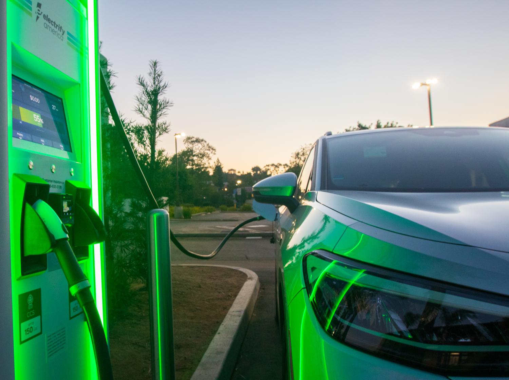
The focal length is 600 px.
* **the black charging cable at pixel (146,184) distance from lens:** 4.9 meters.
* **point (467,156) / the black charging cable at pixel (146,184) distance:** 2.6 meters.
* **distance camera to point (467,156):** 4.9 meters.
* **3D dist point (377,270) to point (454,150):** 2.2 meters.
* **point (377,270) vs point (454,150) farther:** Point (454,150).
* **point (0,288) camera range:** 3.5 meters.
